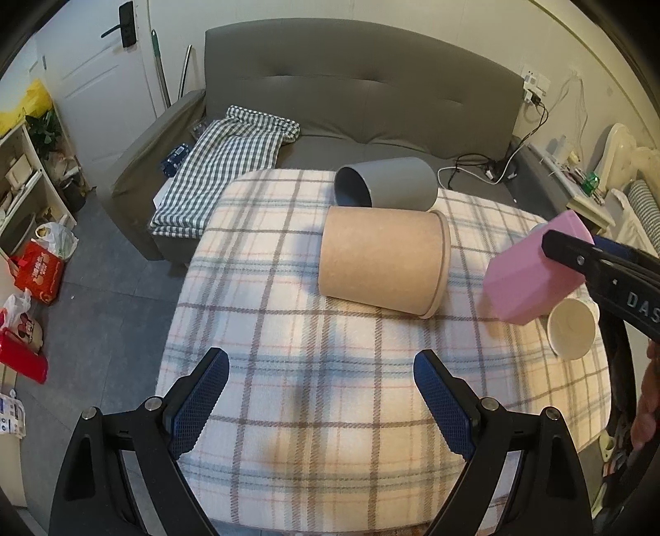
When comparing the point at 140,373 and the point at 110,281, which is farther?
the point at 110,281

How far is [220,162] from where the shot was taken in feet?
1.904

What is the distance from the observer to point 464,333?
0.678 feet

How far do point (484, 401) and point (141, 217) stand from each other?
2.489ft

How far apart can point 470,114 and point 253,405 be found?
99.4 cm

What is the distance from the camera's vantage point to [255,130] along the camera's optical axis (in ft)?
2.209

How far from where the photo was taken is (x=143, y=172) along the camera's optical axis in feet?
1.704

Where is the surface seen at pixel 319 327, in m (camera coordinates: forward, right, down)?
(0.204, -0.001, 0.037)

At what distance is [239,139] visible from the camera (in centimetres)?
62.2

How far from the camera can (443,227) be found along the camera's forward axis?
0.156m

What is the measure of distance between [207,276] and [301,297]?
0.301 feet

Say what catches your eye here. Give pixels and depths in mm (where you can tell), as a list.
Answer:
- grey sofa [371, 95]: 645 mm
- pink cup [532, 272]: 132 mm
- white cup [571, 330]
- grey cup [386, 184]: 216 mm
- plaid-covered table [309, 433]: 158 mm
- brown paper cup [382, 260]: 161 mm

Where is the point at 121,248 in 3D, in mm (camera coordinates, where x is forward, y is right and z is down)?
(885, -906, -156)

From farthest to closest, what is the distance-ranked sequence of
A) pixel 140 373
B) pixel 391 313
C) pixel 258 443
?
pixel 140 373
pixel 391 313
pixel 258 443

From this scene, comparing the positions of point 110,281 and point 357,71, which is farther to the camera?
point 110,281

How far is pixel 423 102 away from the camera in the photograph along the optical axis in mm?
631

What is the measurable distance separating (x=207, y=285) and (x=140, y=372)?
70.3cm

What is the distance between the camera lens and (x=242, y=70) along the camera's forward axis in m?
0.590
